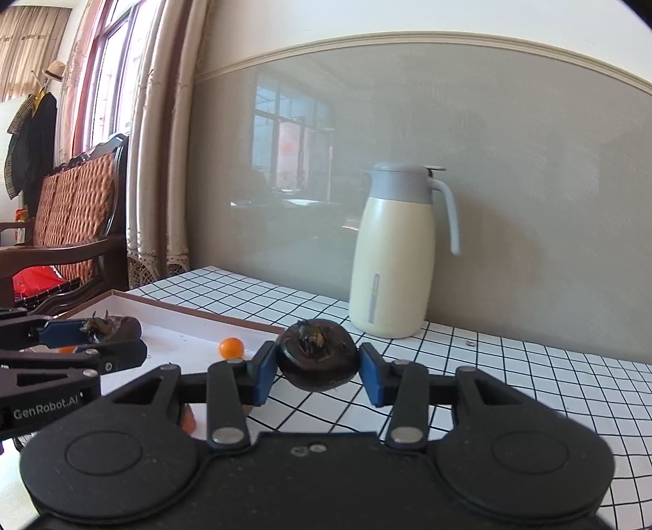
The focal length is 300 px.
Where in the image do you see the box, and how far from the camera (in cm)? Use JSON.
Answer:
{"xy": [135, 304], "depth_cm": 44.1}

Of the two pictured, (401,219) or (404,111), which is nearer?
(401,219)

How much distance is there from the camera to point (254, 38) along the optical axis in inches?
24.26

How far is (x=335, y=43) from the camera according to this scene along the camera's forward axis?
52.2 cm

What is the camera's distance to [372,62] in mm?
500

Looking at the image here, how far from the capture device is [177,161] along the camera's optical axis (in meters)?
0.705

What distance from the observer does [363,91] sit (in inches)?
20.75

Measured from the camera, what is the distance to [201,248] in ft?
2.709

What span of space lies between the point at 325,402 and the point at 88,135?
7.275 ft

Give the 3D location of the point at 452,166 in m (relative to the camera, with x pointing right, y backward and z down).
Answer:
(0.240, -0.486, -0.198)

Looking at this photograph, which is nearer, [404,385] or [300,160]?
[404,385]

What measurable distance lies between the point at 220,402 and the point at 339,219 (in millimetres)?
568

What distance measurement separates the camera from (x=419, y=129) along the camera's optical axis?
0.497 meters

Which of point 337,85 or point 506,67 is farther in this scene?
point 337,85

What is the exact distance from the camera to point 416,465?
4.8 centimetres

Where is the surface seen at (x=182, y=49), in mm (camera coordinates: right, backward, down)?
(-378, -603, -627)

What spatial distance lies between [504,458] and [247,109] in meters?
0.797

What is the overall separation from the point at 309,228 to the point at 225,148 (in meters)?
0.327
